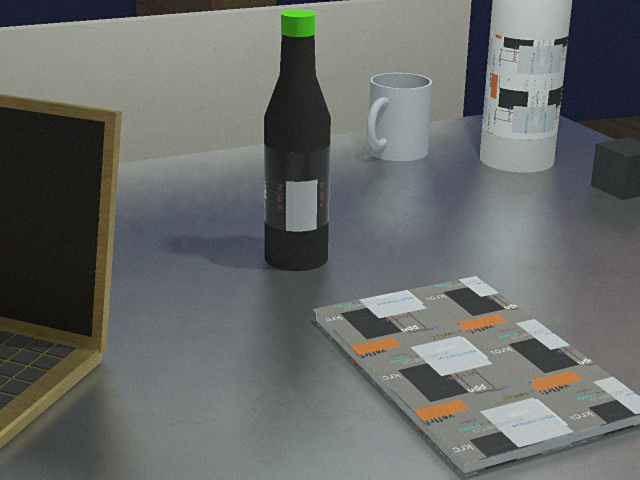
(1) So which is further, the mug at (399,116) or the bottle at (297,154)?
Solution: mug
(2) Say whether the spot at (59,378) sits closer to the lens than the cube at (617,168) does. Answer yes or no.
Solution: Yes.
(3) Checking: how far is the spot at (506,325) from my camera right now, in metres? Digits only.
Solution: 0.857
(4) Find the real distance, not the image one, between the mug at (399,116) and the cube at (617,168). (in metres) Digits only.
Solution: 0.255
(5) How much distance separates the camera from the spot at (546,163), in metres? Digits only.
Solution: 1.229
(6) Please compute the straight-line distance between the spot at (378,331) and the bottle at (297,154). (in metres) Digits only.
Solution: 0.181
(7) Tell me how far into the scene the spot at (378,331) sits, measured from the camera. (in metres) Digits only.
Solution: 0.844
(8) Quick one: depth of the spot at (14,135), in metres? Digits only.
Solution: 0.805
